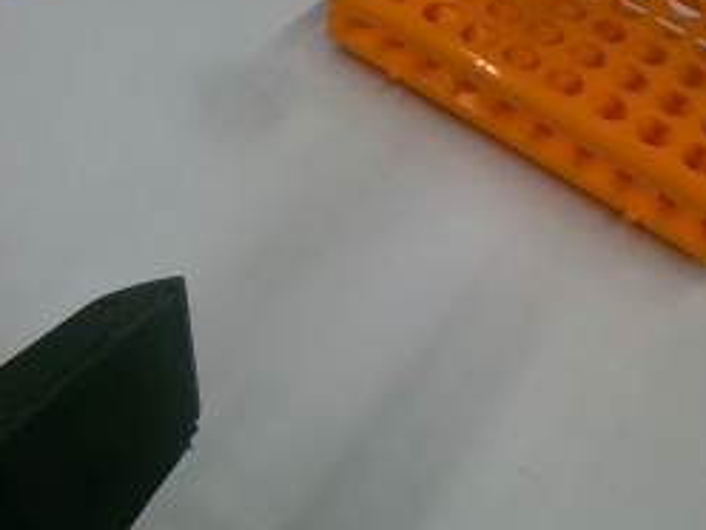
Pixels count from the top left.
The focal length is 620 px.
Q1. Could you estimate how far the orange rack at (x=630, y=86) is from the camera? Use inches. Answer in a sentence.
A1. It's 10.8 inches away.

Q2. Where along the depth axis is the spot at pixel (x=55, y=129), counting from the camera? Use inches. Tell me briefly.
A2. Roughly 12.4 inches from the viewpoint.

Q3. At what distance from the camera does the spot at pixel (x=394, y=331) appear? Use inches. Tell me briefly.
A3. About 10.2 inches.

